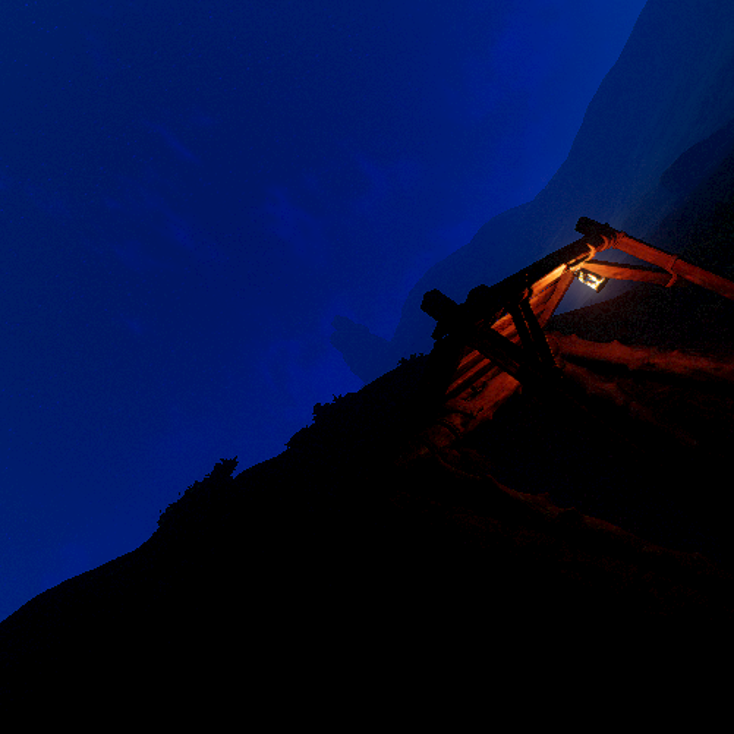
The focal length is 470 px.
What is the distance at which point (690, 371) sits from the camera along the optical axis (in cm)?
815

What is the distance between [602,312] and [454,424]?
732 cm

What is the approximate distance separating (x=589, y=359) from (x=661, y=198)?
181 ft

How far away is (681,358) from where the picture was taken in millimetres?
8245

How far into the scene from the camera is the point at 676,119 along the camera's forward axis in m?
68.1

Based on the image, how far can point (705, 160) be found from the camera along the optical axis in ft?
144

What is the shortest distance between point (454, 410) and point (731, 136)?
45.9 metres

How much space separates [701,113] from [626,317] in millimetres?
63463

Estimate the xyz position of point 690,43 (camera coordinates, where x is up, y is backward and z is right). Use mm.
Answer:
(48651, -70709, 48578)

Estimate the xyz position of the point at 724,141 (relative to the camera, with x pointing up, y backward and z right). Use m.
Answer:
(18.69, -39.51, 29.52)

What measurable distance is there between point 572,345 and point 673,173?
158 feet

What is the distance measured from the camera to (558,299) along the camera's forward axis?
8.69 metres

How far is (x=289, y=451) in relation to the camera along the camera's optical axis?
435 inches

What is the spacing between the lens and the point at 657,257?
7.94 meters

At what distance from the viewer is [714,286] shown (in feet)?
25.2

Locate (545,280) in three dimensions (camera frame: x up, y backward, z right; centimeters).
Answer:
(115, -628, 236)

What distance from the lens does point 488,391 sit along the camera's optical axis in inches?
308
